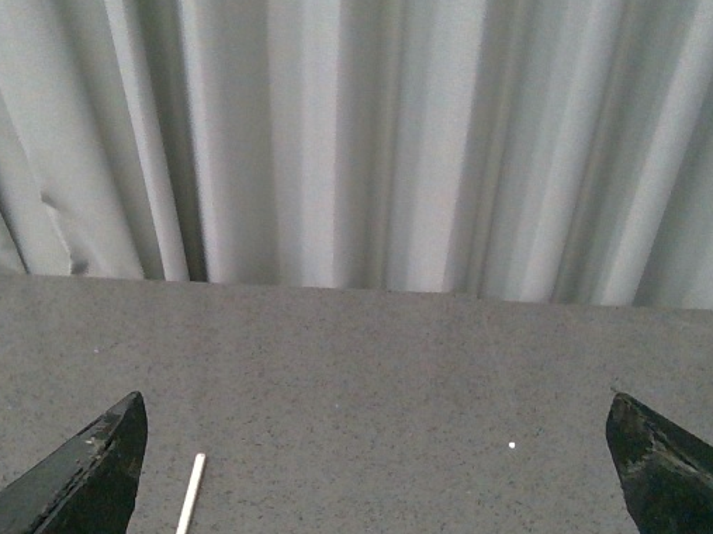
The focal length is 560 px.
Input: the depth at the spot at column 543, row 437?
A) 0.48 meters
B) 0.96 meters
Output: A
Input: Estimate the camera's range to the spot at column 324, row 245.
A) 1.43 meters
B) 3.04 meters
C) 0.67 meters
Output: C
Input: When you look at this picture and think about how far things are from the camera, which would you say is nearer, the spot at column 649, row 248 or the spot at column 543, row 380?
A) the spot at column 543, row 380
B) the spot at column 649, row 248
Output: A
